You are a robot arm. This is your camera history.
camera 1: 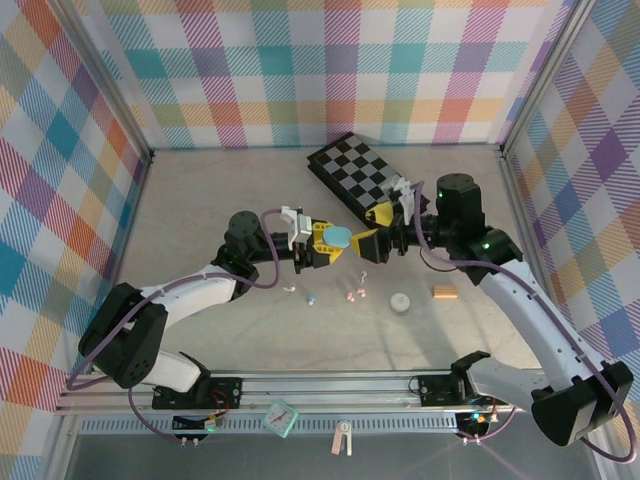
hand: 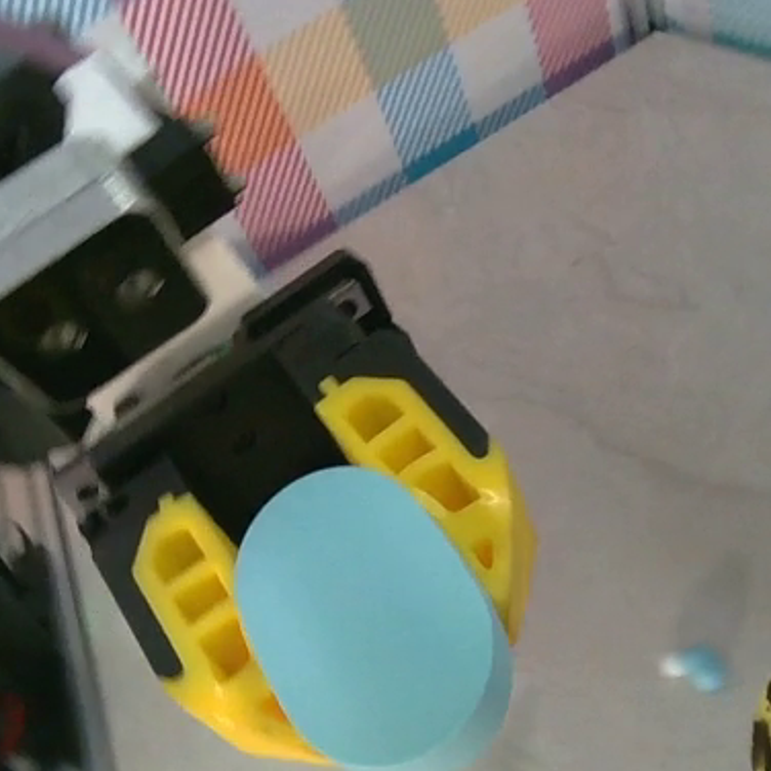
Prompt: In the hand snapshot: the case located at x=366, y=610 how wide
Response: I'd estimate 40 mm.

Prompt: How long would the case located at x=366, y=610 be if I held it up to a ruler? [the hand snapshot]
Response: About 59 mm, I think.

